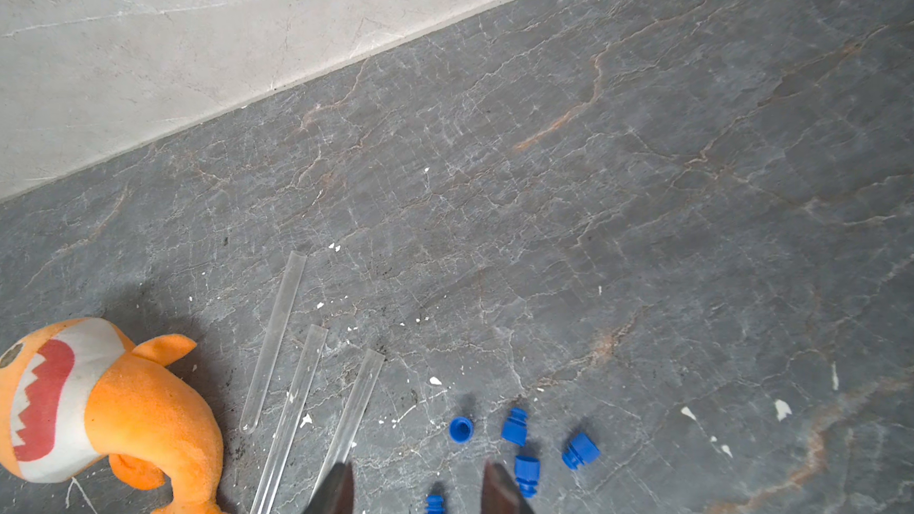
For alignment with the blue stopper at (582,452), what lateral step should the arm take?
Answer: right by 3.8in
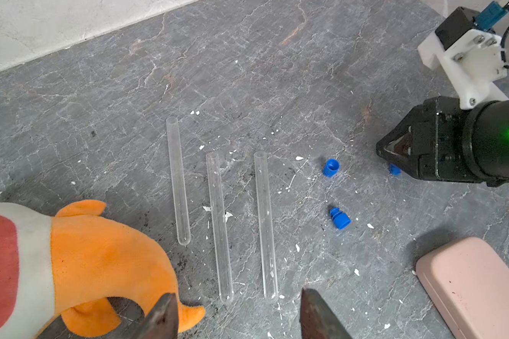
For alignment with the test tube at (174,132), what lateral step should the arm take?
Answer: left by 3.3in
